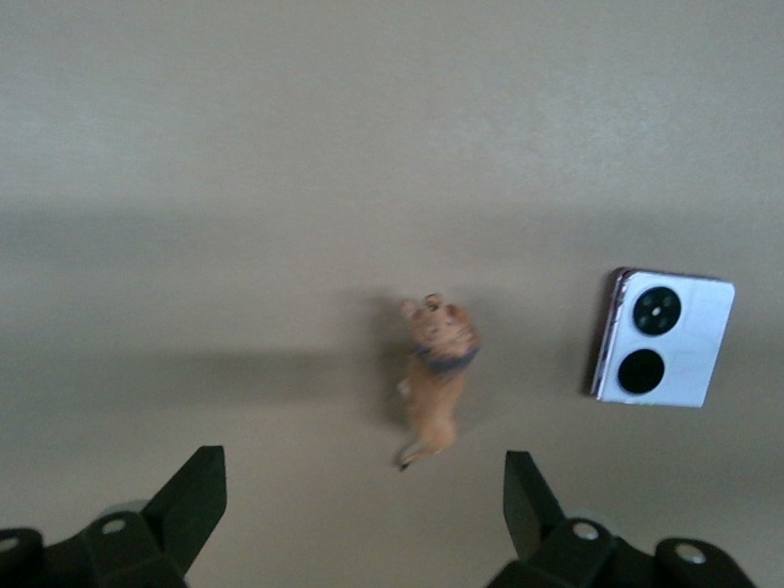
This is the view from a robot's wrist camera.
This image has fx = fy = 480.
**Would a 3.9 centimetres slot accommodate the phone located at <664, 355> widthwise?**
No.

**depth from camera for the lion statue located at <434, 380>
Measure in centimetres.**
Approx. 24.1 centimetres.

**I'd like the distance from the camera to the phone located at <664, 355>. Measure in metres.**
Approx. 0.297 metres.

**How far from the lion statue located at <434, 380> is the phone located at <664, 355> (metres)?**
Approx. 0.160 metres.

